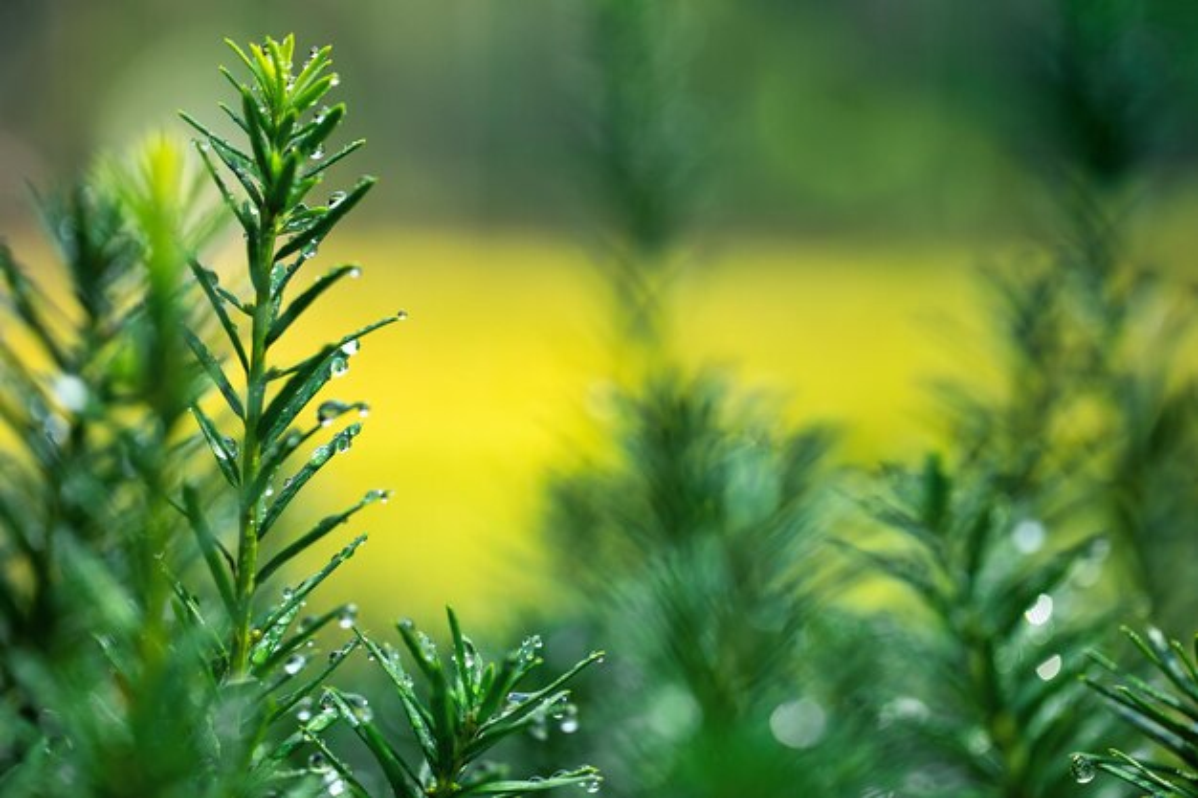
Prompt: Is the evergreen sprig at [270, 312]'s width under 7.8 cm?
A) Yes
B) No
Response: A

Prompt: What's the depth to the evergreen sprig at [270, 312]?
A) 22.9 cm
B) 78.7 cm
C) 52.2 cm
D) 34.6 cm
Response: D

